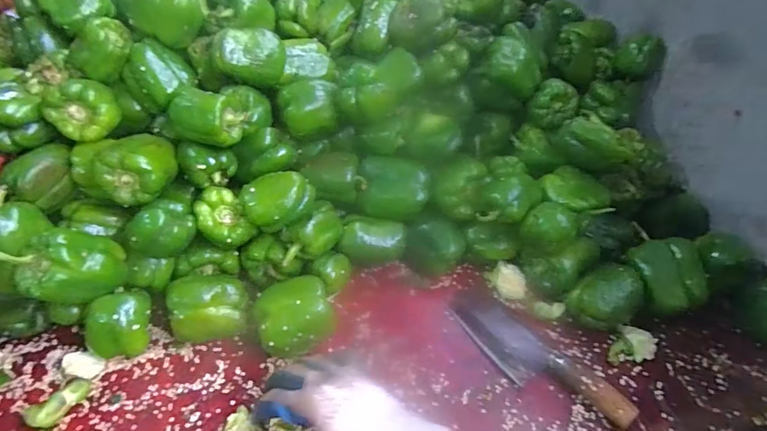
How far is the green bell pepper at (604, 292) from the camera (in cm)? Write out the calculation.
Edges: (564, 300), (644, 300)
Actual span ≈ 9.8 cm
Apparent span = 644 - 564 = 80 px
Focal length ≈ 420 px
Distance = focal length × actual span / apparent span = 420 × 9.8 / 80 = 51.5 cm
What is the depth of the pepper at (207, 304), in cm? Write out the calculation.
Edges: (165, 302), (248, 302)
Actual span ≈ 9.5 cm
Apparent span = 248 - 165 = 83 px
Distance = focal length × actual span / apparent span = 420 × 9.5 / 83 = 48.1 cm
